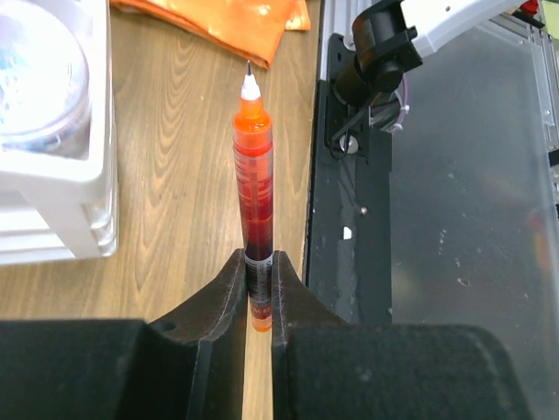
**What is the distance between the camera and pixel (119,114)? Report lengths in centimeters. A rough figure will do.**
41 cm

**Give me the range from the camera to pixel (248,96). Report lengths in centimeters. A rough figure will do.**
8 cm

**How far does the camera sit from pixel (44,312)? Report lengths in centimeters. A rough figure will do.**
33 cm

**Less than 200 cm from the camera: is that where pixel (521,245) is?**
yes

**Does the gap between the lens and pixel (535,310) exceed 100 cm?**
no

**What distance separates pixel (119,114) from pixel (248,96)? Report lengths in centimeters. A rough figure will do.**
38 cm

